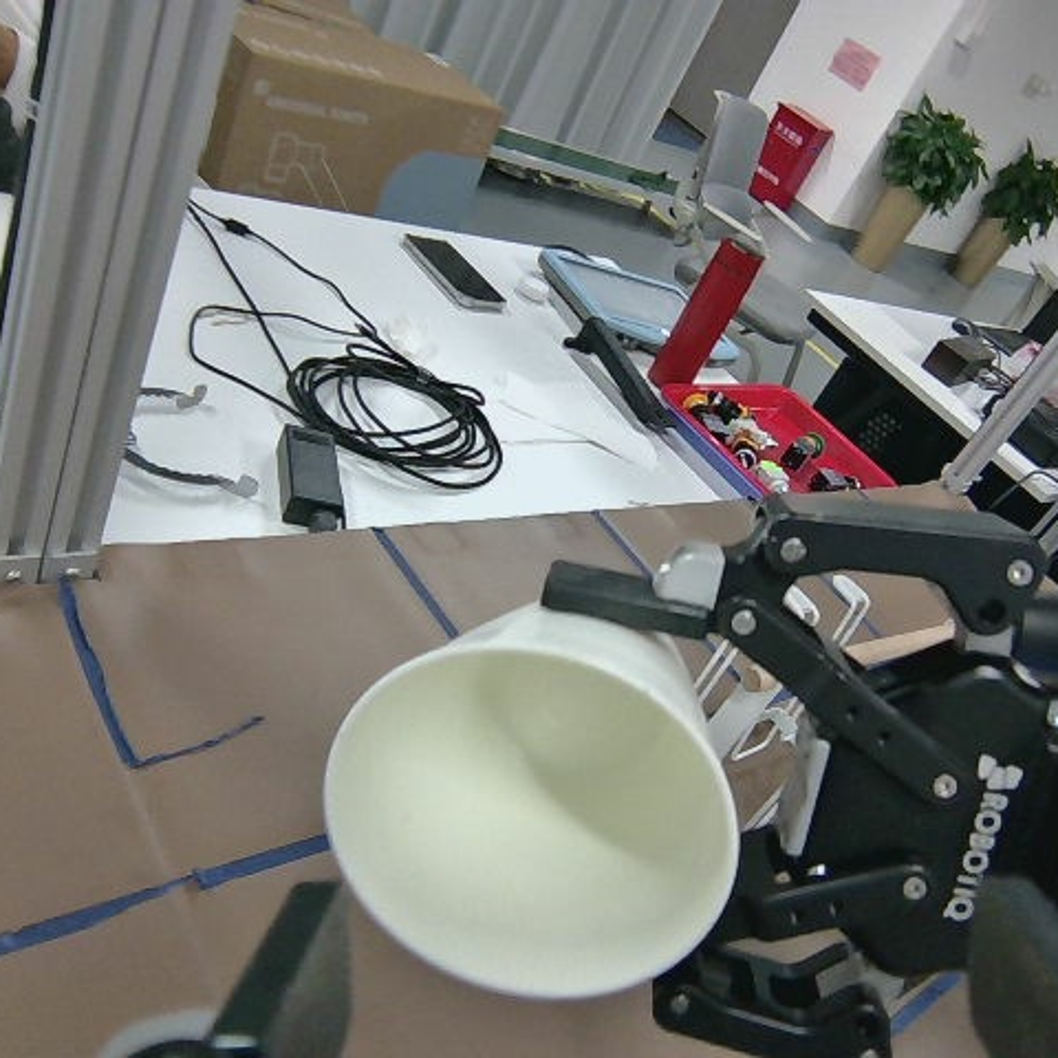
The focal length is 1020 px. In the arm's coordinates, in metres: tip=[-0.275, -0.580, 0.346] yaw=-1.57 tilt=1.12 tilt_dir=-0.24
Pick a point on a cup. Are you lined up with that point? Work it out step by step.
Cup: at (530, 803)
Going straight down, the gripper lands: below the picture
Error right in the picture ≈ 0.007 m
Error up in the picture ≈ 0.082 m
Picture right, in the arm's axes = (cos(yaw), sin(yaw)) = (cos(-1.57), sin(-1.57)) = (0.001, -1.000)
Picture up, in the arm's axes = (-sin(yaw), cos(yaw)) = (1.000, 0.001)
Move = error right × picture right + error up × picture up = 0.007 × (0.001, -1.000) + 0.082 × (1.000, 0.001) = (0.082, -0.007) m
Goal = tip + move = (-0.275, -0.580) + (0.082, -0.007) = (-0.193, -0.587) m
Distance to move = √(0.082² + (-0.007)²) = 0.082 m
Lined up (within 0.02 m)? 0.082 ≥ 0.02, so no
